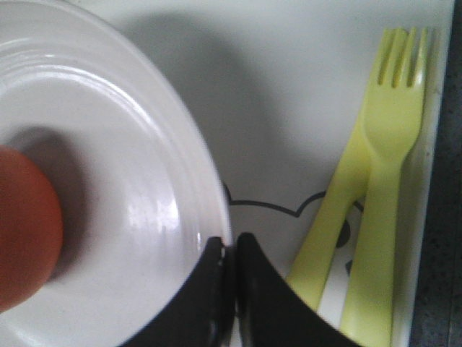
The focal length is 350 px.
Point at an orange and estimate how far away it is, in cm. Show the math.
Position in the image: (31, 220)
Opposite edges: (31, 161), (31, 295)
Span in the image = 295 - 161 = 134 px
Real span: about 5.4 cm
Depth = focal length * real span / span in the image = 350 * 5.4 / 134 = 14.1 cm
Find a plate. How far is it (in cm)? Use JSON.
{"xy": [89, 108], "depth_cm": 14.5}
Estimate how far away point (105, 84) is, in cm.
13.9
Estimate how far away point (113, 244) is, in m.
0.15
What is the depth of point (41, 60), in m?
0.14
